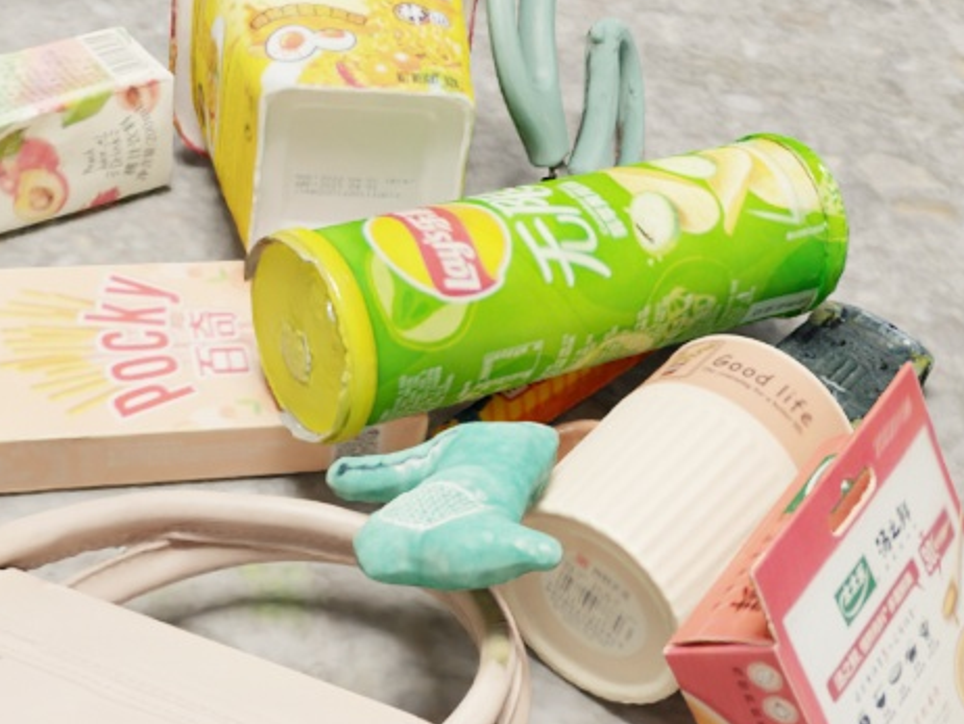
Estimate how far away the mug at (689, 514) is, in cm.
64.6
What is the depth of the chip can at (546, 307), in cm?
67.6
